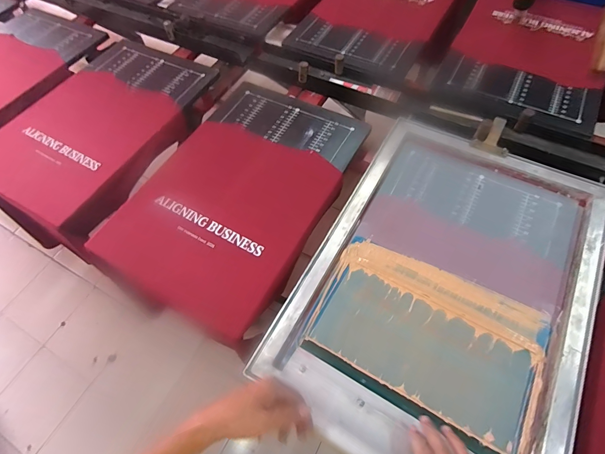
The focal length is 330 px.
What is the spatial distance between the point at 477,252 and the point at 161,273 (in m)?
0.630

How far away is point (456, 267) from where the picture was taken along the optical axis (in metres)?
0.630

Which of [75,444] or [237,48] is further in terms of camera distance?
[75,444]

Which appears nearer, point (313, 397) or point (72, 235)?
point (313, 397)

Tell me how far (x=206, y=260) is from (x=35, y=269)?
1328 mm

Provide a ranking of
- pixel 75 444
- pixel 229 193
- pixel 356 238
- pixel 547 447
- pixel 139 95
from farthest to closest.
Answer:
pixel 75 444, pixel 139 95, pixel 229 193, pixel 356 238, pixel 547 447

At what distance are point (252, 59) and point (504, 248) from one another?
891 millimetres

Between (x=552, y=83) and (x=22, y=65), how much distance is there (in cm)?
149.9

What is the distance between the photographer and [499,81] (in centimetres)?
87.4

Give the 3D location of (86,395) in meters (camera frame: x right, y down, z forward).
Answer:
(-0.817, 0.636, 1.265)

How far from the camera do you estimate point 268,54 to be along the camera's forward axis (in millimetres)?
1029

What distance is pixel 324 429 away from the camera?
462mm

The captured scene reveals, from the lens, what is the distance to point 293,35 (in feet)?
3.336

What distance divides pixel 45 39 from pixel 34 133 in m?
0.468

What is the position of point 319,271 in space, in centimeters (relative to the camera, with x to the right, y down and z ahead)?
(3.3, 8.3, 62.1)

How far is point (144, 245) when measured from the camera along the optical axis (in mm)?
703

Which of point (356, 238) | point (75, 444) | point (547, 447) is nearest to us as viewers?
point (547, 447)

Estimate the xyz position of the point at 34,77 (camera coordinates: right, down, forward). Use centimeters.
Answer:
(-81.1, -45.3, 101.2)

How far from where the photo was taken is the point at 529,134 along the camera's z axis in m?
0.777

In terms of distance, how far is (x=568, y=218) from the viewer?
25.87 inches

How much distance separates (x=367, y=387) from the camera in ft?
1.709

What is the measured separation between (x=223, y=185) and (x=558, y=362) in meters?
0.708

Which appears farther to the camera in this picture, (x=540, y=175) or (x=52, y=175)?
(x=52, y=175)
